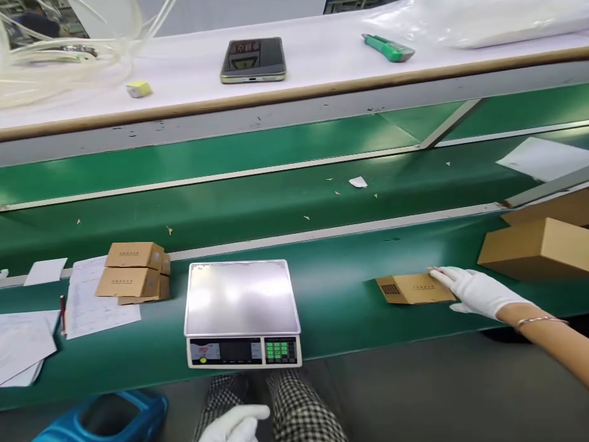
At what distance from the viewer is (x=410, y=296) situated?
2.096ft

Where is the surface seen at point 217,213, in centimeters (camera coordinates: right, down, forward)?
(-29.3, -3.6, 71.7)

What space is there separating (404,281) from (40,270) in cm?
113.3

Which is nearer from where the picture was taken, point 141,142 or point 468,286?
point 141,142

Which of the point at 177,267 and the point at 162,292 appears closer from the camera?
the point at 162,292

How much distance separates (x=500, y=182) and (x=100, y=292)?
1.54m

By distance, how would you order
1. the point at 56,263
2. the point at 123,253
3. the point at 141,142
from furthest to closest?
the point at 56,263
the point at 123,253
the point at 141,142

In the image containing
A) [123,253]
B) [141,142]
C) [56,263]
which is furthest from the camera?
[56,263]

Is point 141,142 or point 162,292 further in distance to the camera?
point 162,292

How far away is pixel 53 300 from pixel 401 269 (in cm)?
112.0

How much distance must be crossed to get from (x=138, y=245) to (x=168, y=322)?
1.106ft

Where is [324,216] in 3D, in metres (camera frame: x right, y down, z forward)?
(0.100, -0.025, 0.838)

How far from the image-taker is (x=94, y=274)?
50.4cm

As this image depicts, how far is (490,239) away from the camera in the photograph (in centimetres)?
93.3

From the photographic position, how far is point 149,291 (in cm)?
42.1

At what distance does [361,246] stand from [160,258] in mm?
639

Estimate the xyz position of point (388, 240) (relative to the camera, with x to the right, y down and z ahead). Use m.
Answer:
(0.287, 0.086, 0.800)

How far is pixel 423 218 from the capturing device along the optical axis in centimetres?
92.1

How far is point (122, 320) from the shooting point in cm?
45.6

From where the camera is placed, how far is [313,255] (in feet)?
2.27

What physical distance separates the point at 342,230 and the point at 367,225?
104 mm

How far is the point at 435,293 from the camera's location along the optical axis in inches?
26.16

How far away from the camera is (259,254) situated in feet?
2.13
